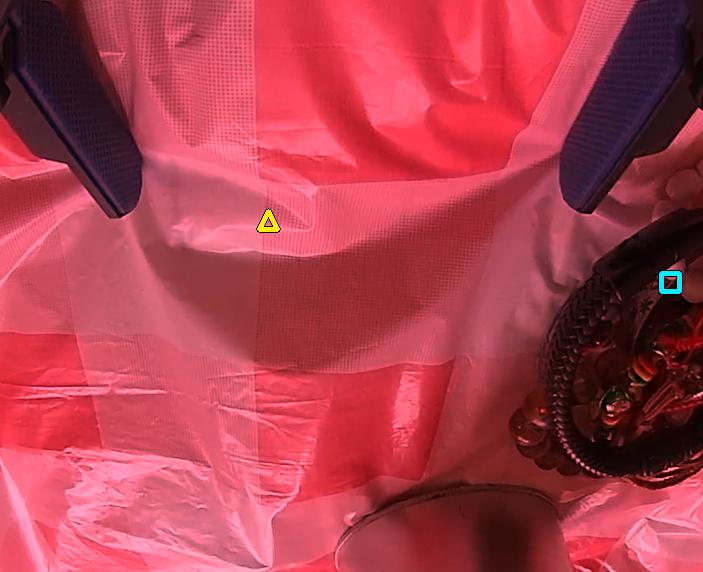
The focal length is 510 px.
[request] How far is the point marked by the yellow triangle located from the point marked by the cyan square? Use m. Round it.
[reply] Around 0.10 metres.
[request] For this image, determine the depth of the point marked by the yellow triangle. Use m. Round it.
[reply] Around 0.11 metres.
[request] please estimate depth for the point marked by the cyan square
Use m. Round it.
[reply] Around 0.11 metres.
